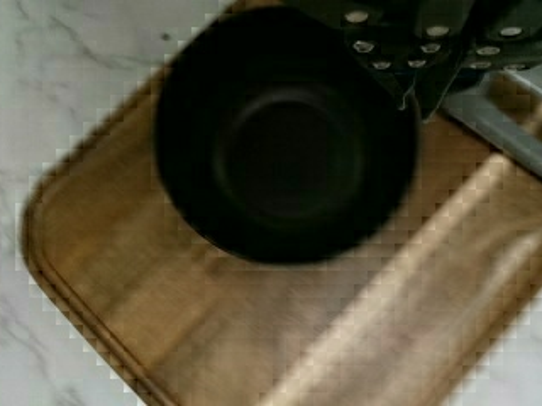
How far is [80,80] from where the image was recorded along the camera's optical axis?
1.417 ft

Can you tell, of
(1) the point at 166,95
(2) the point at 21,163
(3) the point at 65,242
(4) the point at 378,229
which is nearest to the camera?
(4) the point at 378,229

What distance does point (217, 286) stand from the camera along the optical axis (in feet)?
1.250

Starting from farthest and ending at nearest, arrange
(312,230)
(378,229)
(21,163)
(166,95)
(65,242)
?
(21,163)
(65,242)
(312,230)
(166,95)
(378,229)

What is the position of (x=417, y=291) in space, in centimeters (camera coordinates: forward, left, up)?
(36.9, -10.5, -6.4)

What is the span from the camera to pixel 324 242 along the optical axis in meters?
0.345

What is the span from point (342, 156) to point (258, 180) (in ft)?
0.213

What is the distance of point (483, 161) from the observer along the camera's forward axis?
38.2 centimetres

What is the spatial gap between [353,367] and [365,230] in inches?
4.14

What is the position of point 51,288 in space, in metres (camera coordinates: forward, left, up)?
(0.387, 0.155, -0.061)

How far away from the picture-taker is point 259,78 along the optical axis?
38.5 centimetres

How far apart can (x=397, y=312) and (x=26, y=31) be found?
14.54 inches

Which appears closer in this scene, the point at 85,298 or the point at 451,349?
the point at 451,349

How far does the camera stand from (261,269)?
381 mm

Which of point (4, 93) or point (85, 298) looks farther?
point (4, 93)

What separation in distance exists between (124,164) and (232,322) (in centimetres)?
14.2

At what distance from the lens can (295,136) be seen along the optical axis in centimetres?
38.9

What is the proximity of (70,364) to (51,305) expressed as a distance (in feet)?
0.149

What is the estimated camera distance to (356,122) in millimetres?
377

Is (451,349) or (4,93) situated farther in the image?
(4,93)

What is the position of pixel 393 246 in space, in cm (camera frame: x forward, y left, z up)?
(37.6, -9.0, -3.2)

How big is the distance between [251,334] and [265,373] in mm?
28

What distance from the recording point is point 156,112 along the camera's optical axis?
33.4 cm
